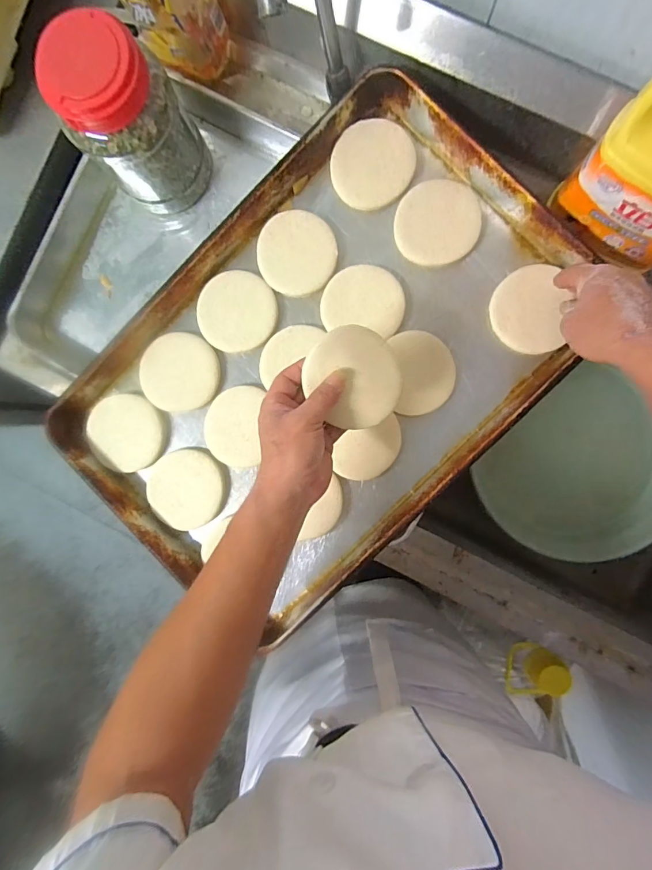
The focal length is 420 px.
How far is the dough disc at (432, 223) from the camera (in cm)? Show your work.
Edges: (437, 179), (437, 267)
Physical size ≈ 10.7 cm
Apparent size = 267 - 179 = 88 px
Distance from the camera = focal length * physical size / apparent size = 420 * 10.7 / 88 = 51.1 cm
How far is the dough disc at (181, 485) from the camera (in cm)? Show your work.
Edges: (186, 448), (186, 532)
Physical size ≈ 10.4 cm
Apparent size = 532 - 448 = 84 px
Distance from the camera = focal length * physical size / apparent size = 420 * 10.4 / 84 = 52.0 cm
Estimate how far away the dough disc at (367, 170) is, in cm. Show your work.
Edges: (373, 118), (373, 211)
Physical size ≈ 11.1 cm
Apparent size = 211 - 118 = 93 px
Distance from the camera = focal length * physical size / apparent size = 420 * 11.1 / 93 = 50.1 cm
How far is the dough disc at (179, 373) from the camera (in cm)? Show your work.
Edges: (138, 373), (221, 373)
Physical size ≈ 10.3 cm
Apparent size = 221 - 138 = 83 px
Distance from the camera = focal length * physical size / apparent size = 420 * 10.3 / 83 = 52.1 cm
